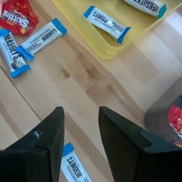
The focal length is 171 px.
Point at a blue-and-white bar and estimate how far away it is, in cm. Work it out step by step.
Pixel: (75, 168)
Edge pixels: (62, 171), (80, 162)
Span in the image = √((80 − 62)² + (171 − 162)²) = 20 px
Actual span ≈ 2.9 cm
Depth = focal length × actual span / span in the image = 171 × 2.9 / 20 = 24.8 cm
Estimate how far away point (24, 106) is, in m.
0.282
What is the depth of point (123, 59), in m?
0.309
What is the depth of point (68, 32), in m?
0.316
